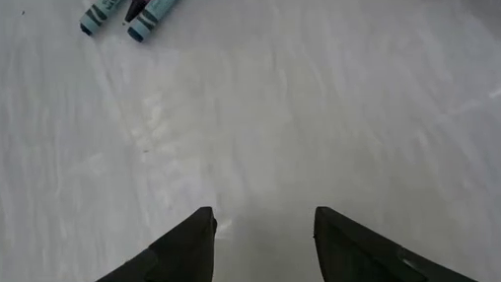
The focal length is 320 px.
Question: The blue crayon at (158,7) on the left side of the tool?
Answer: yes

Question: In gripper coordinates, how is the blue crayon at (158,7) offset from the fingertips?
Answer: left by 4.9 centimetres, up by 7.6 centimetres, forward by 8.1 centimetres

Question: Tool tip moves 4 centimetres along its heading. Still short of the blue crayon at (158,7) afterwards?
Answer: yes

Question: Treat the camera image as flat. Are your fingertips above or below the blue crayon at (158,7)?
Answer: below

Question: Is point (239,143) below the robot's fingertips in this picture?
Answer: no

